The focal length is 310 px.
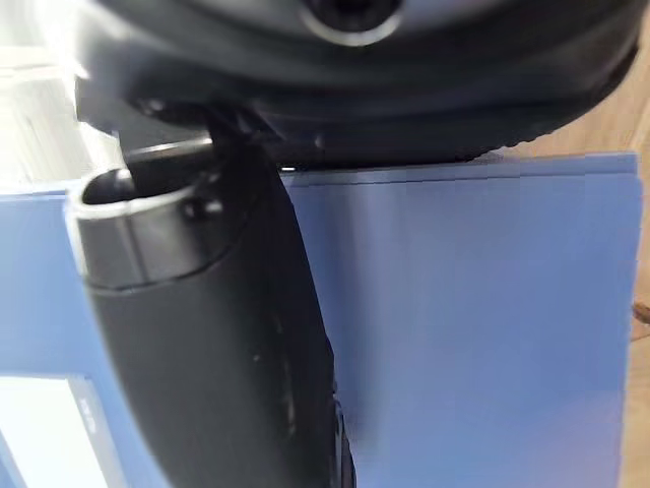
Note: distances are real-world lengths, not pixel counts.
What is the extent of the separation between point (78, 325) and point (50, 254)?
1.12 inches

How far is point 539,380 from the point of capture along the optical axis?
101 mm

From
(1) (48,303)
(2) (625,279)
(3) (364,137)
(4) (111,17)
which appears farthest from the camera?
(1) (48,303)

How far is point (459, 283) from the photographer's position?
98 millimetres

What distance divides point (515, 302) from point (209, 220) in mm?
93

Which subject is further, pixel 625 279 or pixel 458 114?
pixel 625 279

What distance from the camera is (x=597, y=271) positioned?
91 mm

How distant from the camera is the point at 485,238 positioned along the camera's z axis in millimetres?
92

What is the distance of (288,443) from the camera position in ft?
0.203

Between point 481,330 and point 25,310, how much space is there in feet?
0.555

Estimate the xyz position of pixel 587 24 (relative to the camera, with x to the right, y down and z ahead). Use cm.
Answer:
(3.3, -2.8, 3.8)

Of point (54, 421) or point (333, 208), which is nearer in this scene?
point (333, 208)

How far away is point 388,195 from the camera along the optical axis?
9.1 cm

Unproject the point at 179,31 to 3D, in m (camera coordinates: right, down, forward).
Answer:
(-0.019, -0.028, 0.039)

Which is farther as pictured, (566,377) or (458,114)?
(566,377)

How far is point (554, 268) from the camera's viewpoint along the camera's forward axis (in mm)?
92

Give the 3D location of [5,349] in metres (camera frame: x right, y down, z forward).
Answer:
(-0.137, 0.042, 0.125)

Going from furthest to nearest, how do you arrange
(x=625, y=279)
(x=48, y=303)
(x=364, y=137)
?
(x=48, y=303)
(x=625, y=279)
(x=364, y=137)

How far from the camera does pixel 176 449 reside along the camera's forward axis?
0.058 m

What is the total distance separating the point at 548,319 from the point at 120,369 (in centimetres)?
11.3

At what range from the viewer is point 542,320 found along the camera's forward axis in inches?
3.77

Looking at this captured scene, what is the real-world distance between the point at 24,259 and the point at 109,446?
8.7cm
